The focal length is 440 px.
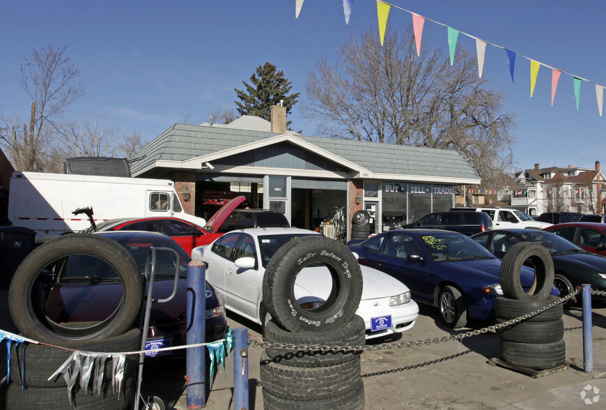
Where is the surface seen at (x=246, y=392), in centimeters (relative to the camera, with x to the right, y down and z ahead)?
(-39, 129, 301)

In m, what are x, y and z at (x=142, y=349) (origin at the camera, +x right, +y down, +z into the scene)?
(-1.16, 1.04, 3.16)

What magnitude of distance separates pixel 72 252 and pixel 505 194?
60122 mm

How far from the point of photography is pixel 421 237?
767cm

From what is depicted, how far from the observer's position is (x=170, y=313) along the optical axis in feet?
14.4

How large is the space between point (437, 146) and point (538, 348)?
103 ft

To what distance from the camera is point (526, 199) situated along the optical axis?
212 ft

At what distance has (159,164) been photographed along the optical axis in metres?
14.2

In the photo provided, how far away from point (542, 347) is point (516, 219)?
15.6m

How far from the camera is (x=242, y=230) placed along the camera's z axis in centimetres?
703

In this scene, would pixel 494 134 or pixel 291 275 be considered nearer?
pixel 291 275

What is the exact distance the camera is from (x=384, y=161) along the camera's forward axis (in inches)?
775

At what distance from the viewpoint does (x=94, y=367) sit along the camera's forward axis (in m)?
2.83

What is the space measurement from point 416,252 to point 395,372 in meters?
3.09

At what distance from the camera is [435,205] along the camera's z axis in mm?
21500

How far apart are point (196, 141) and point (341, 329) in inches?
526

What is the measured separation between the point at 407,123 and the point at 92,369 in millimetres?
34089

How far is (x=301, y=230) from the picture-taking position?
717cm

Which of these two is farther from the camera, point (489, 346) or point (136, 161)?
point (136, 161)

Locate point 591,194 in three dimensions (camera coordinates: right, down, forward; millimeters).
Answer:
(32986, -1236, 50219)

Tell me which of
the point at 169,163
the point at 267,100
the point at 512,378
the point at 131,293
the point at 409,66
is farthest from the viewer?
the point at 267,100

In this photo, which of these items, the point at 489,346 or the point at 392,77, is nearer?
the point at 489,346

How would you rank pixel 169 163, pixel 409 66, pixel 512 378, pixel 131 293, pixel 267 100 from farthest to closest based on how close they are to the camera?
1. pixel 267 100
2. pixel 409 66
3. pixel 169 163
4. pixel 512 378
5. pixel 131 293
